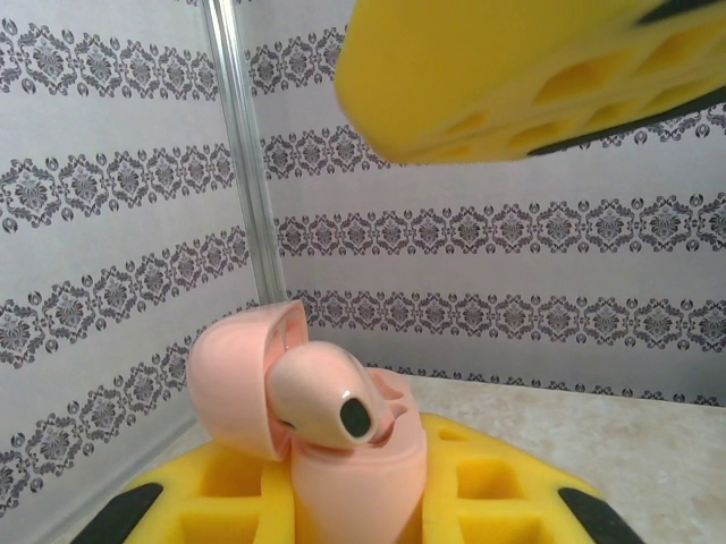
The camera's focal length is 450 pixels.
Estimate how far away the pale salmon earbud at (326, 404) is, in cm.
5.9
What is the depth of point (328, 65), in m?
0.653
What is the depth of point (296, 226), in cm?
76.1
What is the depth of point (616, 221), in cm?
56.0
